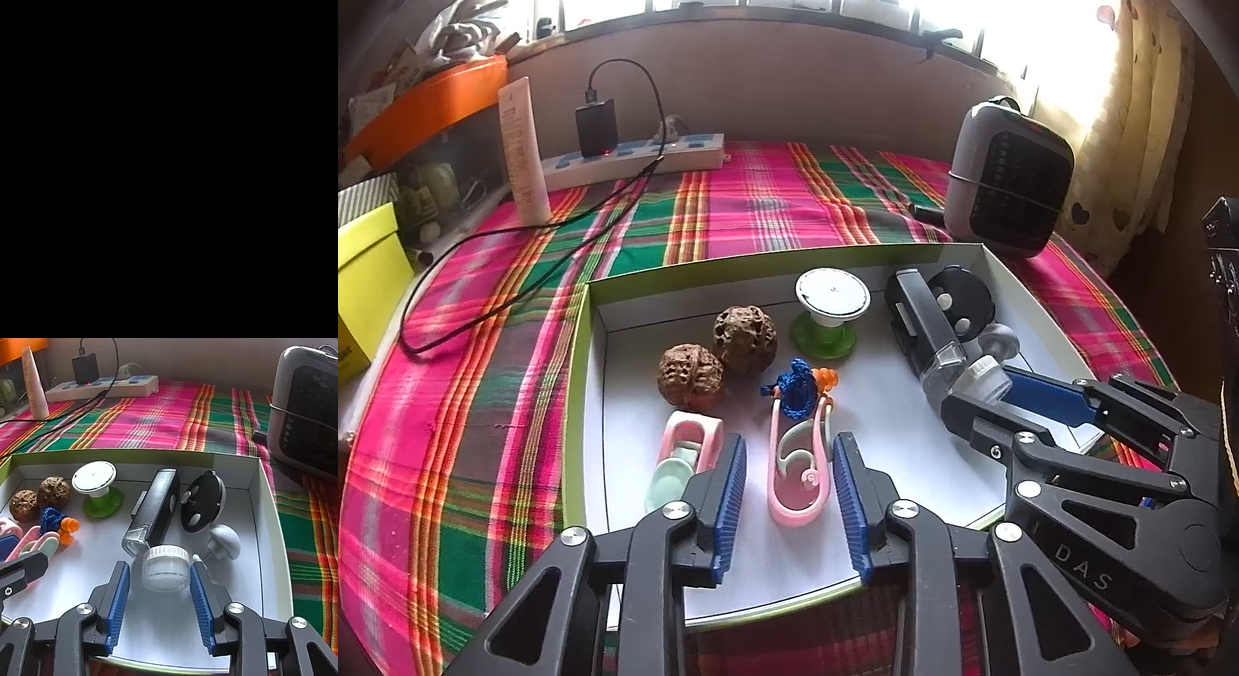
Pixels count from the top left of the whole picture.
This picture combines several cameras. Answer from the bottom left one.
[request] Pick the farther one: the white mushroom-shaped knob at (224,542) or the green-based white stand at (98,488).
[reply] green-based white stand
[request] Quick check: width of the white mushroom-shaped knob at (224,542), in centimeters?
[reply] 2.0
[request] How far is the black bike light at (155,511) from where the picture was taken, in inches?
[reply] 5.2
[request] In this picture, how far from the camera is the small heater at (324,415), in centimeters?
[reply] 13.8
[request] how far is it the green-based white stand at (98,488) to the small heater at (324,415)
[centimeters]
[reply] 20.7
